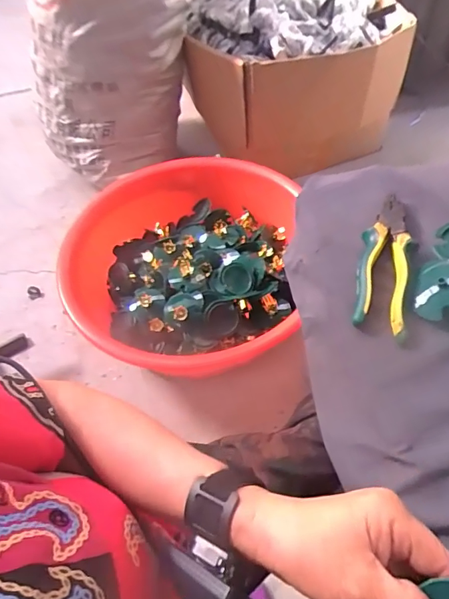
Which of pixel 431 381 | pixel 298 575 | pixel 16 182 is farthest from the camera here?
pixel 16 182

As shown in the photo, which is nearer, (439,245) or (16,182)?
(439,245)

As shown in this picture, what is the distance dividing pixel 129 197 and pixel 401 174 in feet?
2.29

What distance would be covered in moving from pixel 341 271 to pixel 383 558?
30.7cm

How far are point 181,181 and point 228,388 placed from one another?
522 mm

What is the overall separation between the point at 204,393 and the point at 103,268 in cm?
38.3

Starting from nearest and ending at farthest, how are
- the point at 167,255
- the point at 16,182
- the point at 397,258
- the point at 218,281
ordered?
the point at 397,258
the point at 218,281
the point at 167,255
the point at 16,182

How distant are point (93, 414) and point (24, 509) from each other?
104 millimetres

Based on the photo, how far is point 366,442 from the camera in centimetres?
39.3

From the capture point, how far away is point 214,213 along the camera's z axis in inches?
44.35

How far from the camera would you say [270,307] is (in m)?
0.93

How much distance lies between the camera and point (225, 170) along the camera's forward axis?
1063 millimetres

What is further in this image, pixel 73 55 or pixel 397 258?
pixel 73 55

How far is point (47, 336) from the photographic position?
105.1 centimetres

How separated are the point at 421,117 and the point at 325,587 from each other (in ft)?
4.97

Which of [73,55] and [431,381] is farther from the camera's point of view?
[73,55]

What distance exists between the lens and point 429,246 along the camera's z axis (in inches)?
19.45

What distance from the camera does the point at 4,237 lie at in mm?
1277

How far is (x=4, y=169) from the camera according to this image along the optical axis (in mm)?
1402

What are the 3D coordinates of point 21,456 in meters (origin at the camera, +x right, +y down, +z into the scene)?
(-0.141, 0.109, 0.304)

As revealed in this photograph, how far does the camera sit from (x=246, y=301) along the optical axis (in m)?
0.90

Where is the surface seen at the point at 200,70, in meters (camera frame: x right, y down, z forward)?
(-0.065, -0.628, 1.201)

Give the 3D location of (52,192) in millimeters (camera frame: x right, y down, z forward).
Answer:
(-528, -329, 1343)
